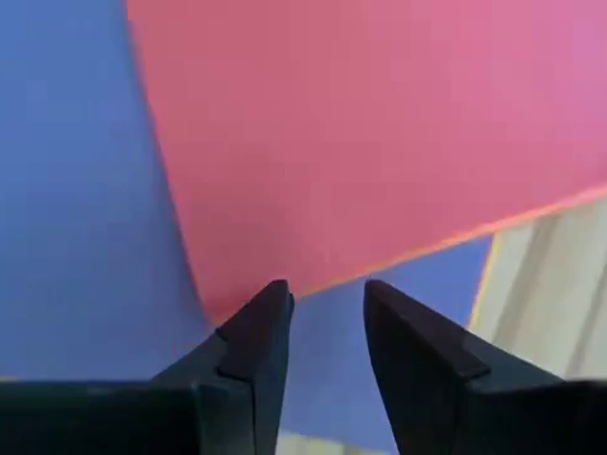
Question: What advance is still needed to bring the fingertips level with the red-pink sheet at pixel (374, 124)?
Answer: About 1.1 in.

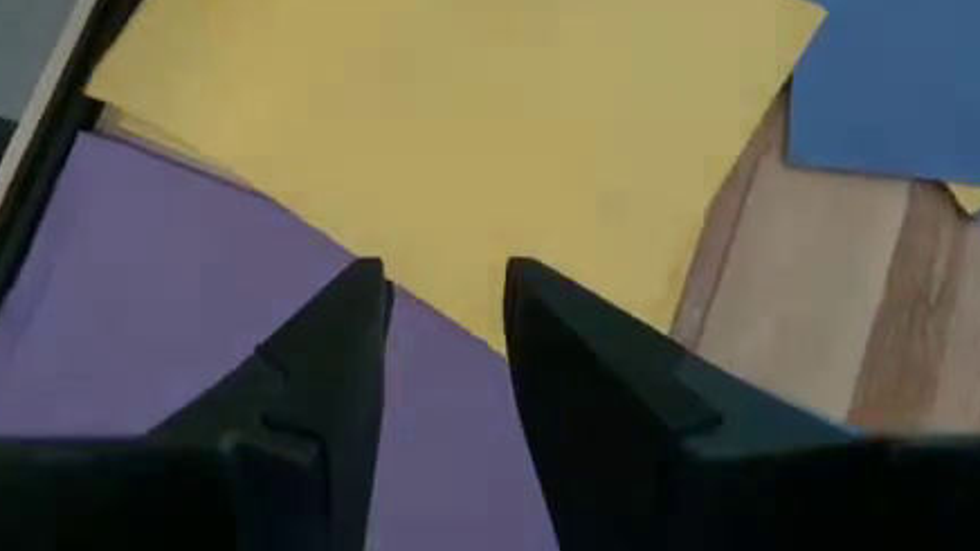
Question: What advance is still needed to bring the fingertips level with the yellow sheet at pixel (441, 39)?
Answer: About 11.3 in.

